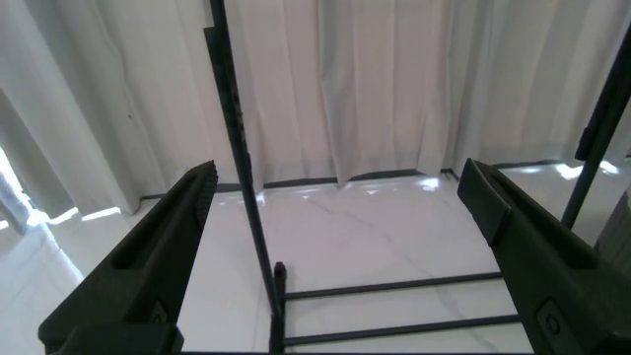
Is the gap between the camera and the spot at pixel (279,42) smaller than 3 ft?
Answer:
No.
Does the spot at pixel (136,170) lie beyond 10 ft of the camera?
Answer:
No.
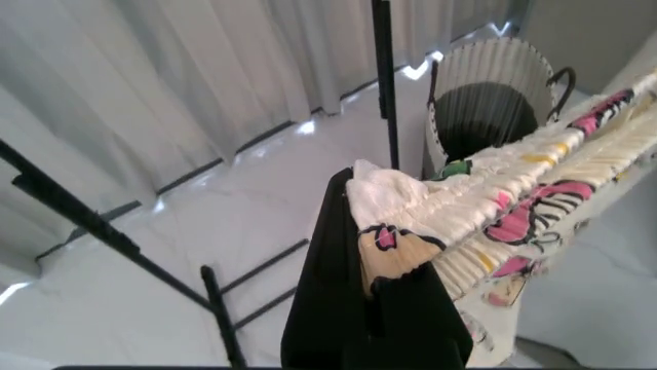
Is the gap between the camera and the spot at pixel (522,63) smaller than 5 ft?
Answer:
Yes.
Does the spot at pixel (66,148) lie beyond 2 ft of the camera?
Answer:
Yes.
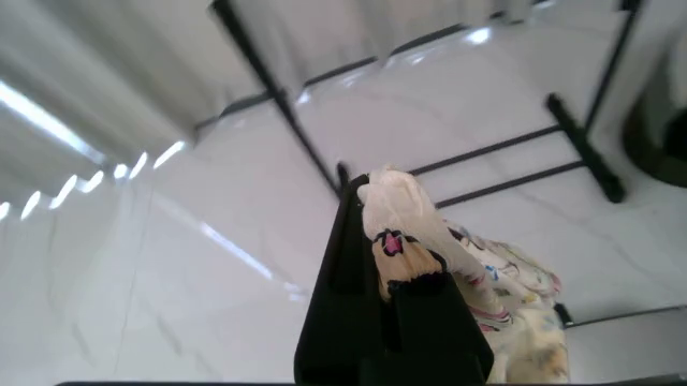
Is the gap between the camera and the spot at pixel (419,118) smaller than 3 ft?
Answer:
No.
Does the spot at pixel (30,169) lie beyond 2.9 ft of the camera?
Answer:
Yes.
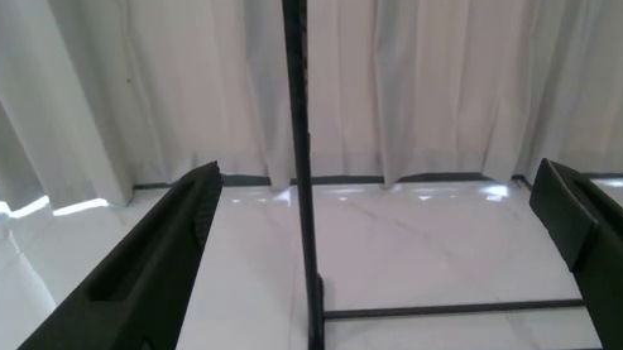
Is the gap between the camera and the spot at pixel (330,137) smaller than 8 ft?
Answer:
Yes.
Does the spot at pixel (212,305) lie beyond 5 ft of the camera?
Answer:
No.
